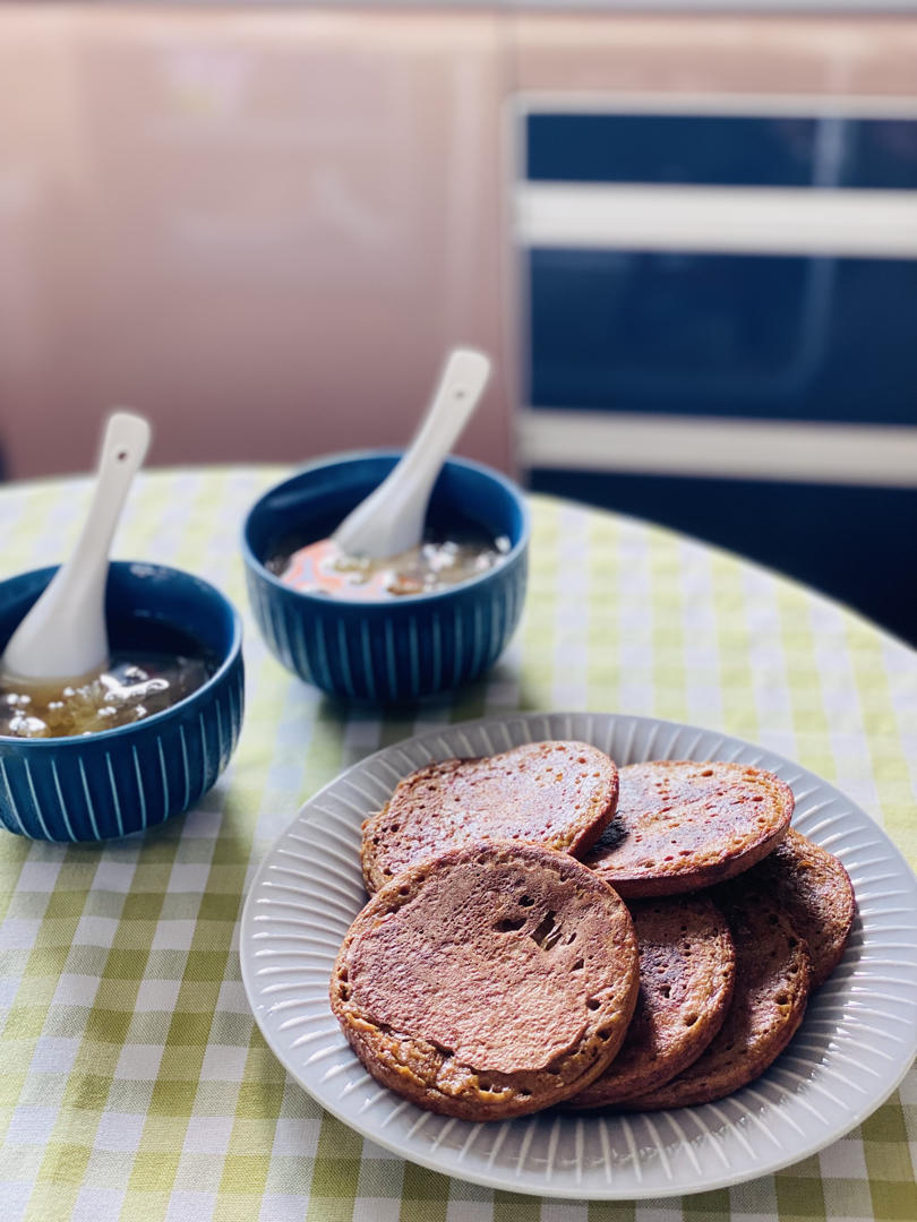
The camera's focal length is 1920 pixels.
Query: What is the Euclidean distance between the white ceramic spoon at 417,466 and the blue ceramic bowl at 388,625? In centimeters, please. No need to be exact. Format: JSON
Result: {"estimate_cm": 10}
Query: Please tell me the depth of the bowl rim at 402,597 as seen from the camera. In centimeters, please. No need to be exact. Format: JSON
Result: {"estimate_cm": 78}
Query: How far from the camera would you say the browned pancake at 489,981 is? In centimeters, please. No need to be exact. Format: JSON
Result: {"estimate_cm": 63}
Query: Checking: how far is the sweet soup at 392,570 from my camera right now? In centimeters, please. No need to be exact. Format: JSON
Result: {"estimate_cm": 82}
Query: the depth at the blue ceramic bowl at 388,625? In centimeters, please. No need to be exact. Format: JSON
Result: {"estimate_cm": 77}
